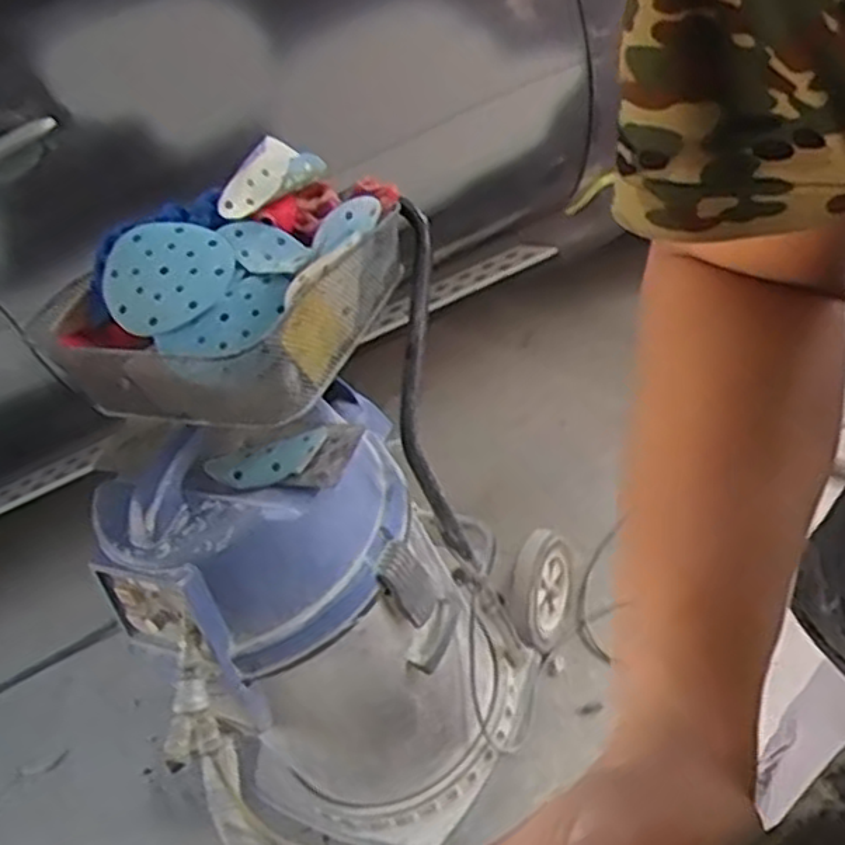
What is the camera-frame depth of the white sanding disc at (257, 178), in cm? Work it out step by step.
Edge pixels: (286, 143), (228, 219)
Physical size across the line of sight ≈ 11.3 cm
Size in the image = √((286 - 228)² + (219 - 143)²) = 96 px
Focal length ≈ 890 px
Distance = focal length · physical size / size in the image = 890 · 11.3 / 96 = 104.8 cm
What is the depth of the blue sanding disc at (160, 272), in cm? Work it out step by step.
Edge pixels: (101, 280), (232, 280)
Physical size across the line of sight ≈ 14.3 cm
Size in the image = 232 - 101 = 131 px
Distance = focal length · physical size / size in the image = 890 · 14.3 / 131 = 97.2 cm
